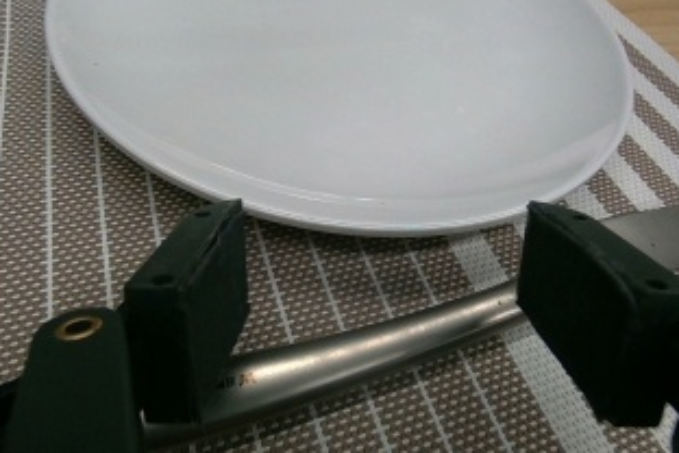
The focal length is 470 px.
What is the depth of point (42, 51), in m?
0.16
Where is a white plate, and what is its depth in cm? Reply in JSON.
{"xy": [373, 88], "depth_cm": 16.4}
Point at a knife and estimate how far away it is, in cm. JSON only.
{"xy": [277, 377], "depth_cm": 9.8}
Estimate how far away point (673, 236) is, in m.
0.14
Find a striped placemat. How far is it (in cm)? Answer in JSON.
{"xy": [25, 216], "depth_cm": 12.2}
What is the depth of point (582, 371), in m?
0.07
